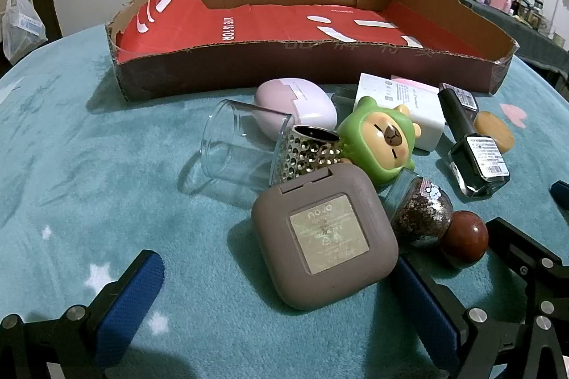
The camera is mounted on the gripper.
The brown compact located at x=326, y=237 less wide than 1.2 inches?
no
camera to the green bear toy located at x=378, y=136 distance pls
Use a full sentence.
From the lens, the green bear toy located at x=378, y=136 is about 4.7 inches away.
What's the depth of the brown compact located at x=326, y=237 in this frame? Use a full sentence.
In this image, the depth of the brown compact located at x=326, y=237 is roughly 3.7 inches.
